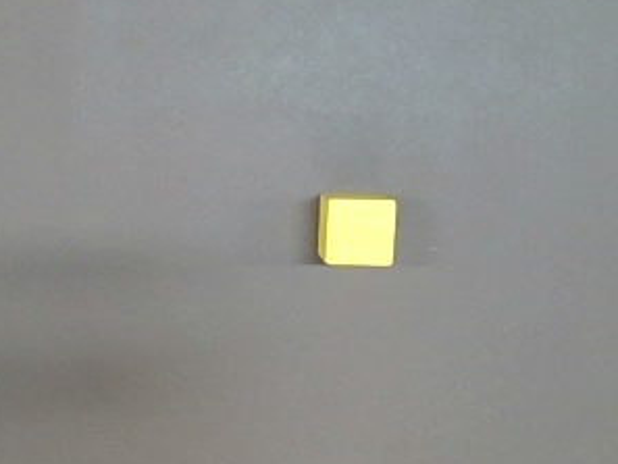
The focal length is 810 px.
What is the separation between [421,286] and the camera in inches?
26.08

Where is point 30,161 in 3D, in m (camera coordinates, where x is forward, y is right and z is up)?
(0.615, -0.220, 0.056)

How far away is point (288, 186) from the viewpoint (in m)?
0.641

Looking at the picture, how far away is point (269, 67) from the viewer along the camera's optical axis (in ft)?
2.061

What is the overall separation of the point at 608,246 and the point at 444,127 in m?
0.163

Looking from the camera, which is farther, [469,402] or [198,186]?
[469,402]

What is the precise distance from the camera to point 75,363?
63.8cm

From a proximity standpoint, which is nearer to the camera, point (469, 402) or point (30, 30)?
point (30, 30)

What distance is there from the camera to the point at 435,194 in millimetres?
655

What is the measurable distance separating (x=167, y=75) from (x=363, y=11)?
0.156 m

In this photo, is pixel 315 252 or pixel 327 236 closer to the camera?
pixel 327 236

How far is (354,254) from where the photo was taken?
608 millimetres

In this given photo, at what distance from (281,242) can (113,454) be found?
0.227 m

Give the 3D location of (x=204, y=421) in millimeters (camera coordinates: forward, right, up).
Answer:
(656, -87, -157)

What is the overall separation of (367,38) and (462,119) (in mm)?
97

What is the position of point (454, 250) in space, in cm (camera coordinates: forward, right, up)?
(66.2, 11.3, -1.6)

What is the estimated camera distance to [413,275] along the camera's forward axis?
26.00 inches

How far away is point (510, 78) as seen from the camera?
65.0 centimetres

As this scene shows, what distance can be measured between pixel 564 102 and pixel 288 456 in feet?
1.166

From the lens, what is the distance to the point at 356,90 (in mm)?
638

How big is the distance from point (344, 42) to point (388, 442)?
1.062ft
